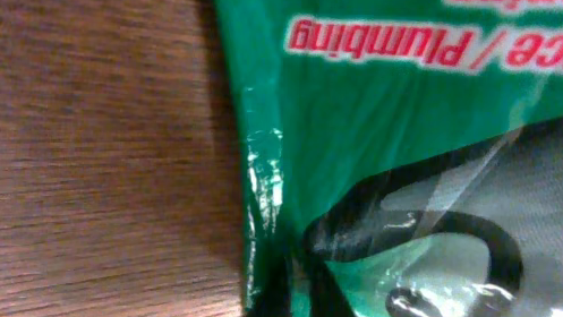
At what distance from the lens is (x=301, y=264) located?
9.0 cm

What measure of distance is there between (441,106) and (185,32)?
0.188 feet

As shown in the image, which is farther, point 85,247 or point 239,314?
point 239,314

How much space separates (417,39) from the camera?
0.246 ft

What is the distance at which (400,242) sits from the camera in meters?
0.092

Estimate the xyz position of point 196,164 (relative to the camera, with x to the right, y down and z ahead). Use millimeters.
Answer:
(-18, 1, 79)

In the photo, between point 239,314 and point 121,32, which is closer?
point 121,32

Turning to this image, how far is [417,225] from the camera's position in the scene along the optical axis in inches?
3.60

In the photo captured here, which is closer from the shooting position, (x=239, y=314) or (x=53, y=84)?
(x=53, y=84)

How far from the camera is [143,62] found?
0.226 ft

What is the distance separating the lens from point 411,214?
9.0 cm

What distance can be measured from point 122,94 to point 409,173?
65 millimetres

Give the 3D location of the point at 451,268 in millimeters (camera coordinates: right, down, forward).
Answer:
(47, 30, 98)

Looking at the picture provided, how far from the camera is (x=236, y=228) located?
0.088 m

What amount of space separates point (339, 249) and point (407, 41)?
0.166 feet

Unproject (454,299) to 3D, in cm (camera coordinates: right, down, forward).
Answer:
(5.0, 4.0, 10.3)

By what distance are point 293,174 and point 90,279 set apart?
0.161 ft

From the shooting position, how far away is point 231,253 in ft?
0.296

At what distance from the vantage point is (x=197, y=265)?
88 mm

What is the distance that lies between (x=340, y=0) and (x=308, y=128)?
1.06 inches

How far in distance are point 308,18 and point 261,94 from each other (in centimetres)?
1.8
